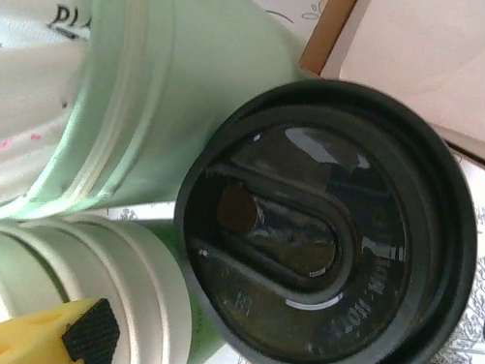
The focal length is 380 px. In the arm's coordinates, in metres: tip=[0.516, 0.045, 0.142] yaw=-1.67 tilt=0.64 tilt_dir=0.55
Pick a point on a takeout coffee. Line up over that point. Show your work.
Takeout coffee: at (323, 248)
Where the gripper would land: (306, 310)
Error right in the image ≈ 0.004 m
Error up in the image ≈ 0.017 m
Image right, in the arm's axes = (cos(yaw), sin(yaw)) = (cos(-1.67), sin(-1.67)) = (-0.099, -0.995)
Image up, in the arm's axes = (-sin(yaw), cos(yaw)) = (0.995, -0.099)
Move = error right × image right + error up × image up = 0.004 × (-0.099, -0.995) + 0.017 × (0.995, -0.099) = (0.017, -0.006) m
Goal = tip + move = (0.516, 0.045) + (0.017, -0.006) = (0.533, 0.039) m
Distance to move = √(0.017² + (-0.006)²) = 0.018 m
Already lined up (within 0.02 m)? 0.018 < 0.02, so yes
